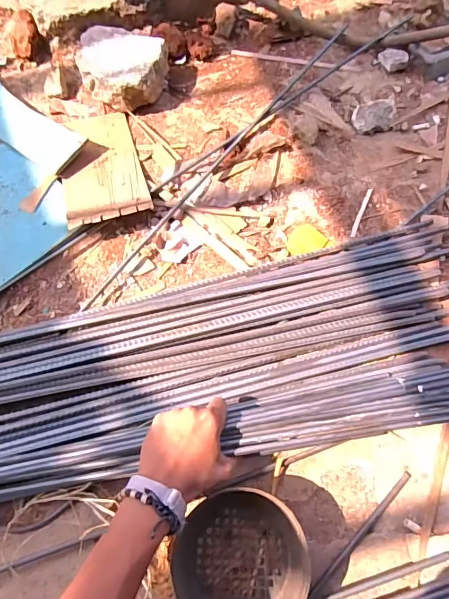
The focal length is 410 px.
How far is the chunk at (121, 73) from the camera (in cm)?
72.9
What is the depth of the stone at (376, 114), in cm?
69.9
